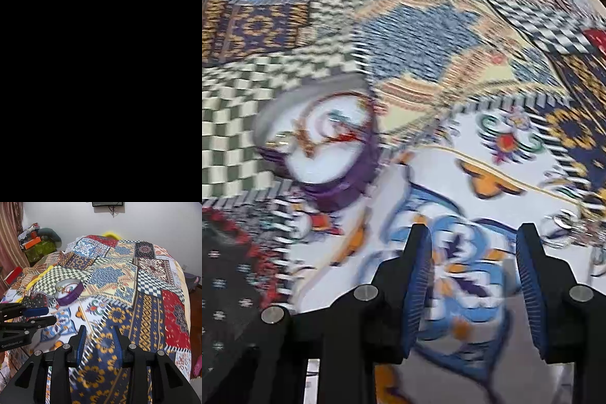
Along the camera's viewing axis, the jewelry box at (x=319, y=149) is 21.3 cm out.
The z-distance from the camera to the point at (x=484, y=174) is 18.5 cm.
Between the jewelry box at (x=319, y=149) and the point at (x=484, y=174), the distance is 11.2 cm.
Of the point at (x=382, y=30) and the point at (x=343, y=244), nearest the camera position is the point at (x=343, y=244).
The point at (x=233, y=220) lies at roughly 21.9 cm from the camera.
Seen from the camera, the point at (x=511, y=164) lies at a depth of 18.8 cm.
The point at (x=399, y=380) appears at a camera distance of 12.7 cm.
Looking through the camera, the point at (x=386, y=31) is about 29.0 cm away.
